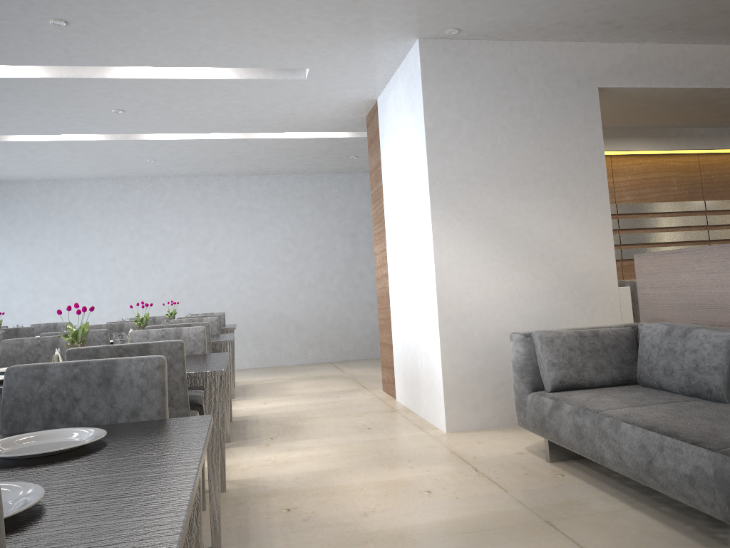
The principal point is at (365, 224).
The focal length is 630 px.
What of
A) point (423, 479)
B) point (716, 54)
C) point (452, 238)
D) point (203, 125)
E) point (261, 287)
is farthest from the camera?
point (261, 287)

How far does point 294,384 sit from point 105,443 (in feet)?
17.3

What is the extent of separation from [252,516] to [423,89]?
8.78 ft

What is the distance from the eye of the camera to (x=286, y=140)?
661 centimetres

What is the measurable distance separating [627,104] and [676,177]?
1437 millimetres

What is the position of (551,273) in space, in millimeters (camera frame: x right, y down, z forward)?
(1210, 320, 4090)

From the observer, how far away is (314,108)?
5519mm

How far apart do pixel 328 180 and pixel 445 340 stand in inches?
193

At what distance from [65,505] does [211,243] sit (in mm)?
7486

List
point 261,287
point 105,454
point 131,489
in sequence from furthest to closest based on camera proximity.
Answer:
point 261,287 > point 105,454 > point 131,489

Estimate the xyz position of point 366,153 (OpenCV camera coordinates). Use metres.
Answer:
(0.02, -0.83, 7.45)

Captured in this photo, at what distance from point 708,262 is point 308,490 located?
2.19 metres

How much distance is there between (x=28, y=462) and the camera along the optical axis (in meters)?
1.07

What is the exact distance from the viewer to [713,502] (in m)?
1.93

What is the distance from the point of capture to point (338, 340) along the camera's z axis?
8298 millimetres

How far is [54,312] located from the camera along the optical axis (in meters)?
7.68

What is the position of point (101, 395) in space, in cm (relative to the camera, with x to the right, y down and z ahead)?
(-63, 41, 150)

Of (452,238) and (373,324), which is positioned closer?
(452,238)

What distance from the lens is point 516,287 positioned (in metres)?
4.03

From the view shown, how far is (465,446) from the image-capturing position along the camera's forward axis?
3506mm

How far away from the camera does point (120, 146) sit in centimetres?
643

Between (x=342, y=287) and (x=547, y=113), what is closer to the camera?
(x=547, y=113)

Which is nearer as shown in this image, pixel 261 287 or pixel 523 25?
pixel 523 25
